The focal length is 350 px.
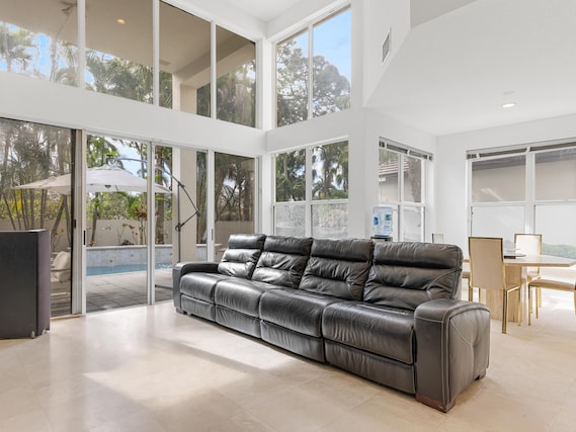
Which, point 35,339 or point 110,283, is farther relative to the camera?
point 110,283

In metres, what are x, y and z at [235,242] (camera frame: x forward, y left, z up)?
(4.79, 0.71, -0.36)

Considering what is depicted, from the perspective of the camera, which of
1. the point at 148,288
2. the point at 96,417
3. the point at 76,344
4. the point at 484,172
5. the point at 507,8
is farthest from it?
the point at 484,172

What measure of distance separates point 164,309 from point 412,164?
470 cm

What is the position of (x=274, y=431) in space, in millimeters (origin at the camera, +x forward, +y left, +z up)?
(1978, 73, -1212)

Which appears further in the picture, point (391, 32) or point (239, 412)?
point (391, 32)

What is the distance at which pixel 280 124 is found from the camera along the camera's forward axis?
6.49m

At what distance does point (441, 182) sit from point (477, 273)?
296cm

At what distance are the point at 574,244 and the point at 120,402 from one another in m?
6.11

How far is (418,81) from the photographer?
4011mm

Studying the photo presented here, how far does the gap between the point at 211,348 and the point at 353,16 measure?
15.9 feet

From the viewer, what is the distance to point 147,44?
17.2 feet

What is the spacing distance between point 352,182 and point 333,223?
0.78m

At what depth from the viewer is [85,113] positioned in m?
4.45

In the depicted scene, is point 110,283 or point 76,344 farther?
point 110,283

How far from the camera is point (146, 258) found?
5126mm

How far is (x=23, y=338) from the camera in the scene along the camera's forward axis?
3605 millimetres

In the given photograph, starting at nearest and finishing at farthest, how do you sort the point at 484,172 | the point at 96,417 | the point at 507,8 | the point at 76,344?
the point at 96,417 < the point at 507,8 < the point at 76,344 < the point at 484,172

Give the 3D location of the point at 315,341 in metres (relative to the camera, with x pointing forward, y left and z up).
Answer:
(2.87, -0.22, -1.02)

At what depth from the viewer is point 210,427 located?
2.03m

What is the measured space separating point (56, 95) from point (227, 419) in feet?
13.6

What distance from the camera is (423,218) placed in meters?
6.52

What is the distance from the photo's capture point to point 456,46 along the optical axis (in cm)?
313
